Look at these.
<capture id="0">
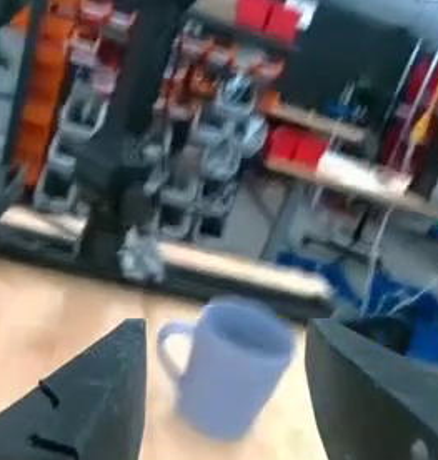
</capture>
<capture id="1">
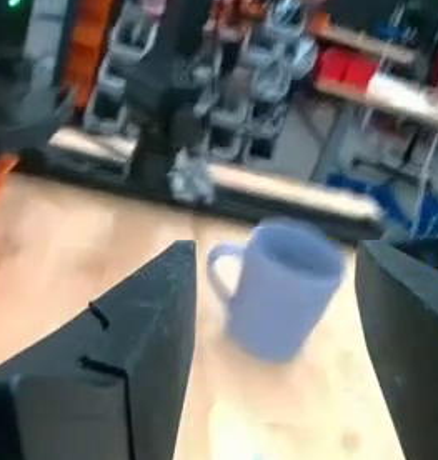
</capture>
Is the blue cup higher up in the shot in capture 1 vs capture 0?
yes
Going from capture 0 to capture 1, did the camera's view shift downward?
yes
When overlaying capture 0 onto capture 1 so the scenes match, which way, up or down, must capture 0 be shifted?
up
